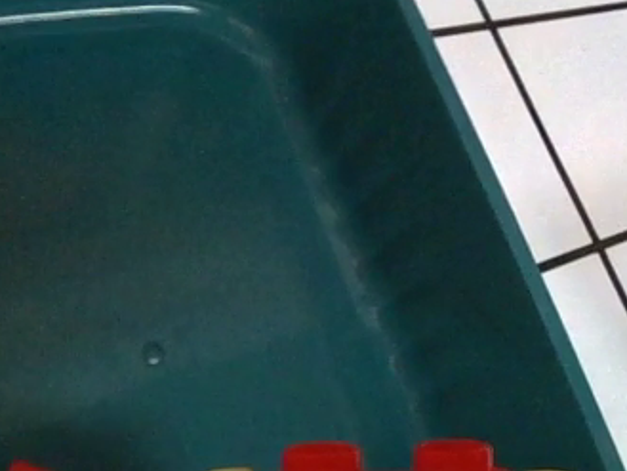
Checking the dark teal tray near (x=56, y=187) against point (x=526, y=187), the one with less depth is the dark teal tray near (x=56, y=187).
The distance between the camera and point (x=267, y=197) comes out to 238 mm.
Along the camera's viewing axis, point (x=71, y=157) is 222 mm out.
From the viewpoint of this photo, point (x=538, y=151) is 287 mm away.
The segment joining the dark teal tray near (x=56, y=187) and point (x=71, y=157) has a length of 10 mm.
From the viewpoint of this photo, point (x=90, y=264) is 213 mm away.
The camera is separated from point (x=498, y=380) by 197 mm.
As the crow flies, point (x=84, y=42) to point (x=526, y=187) is 162 mm.
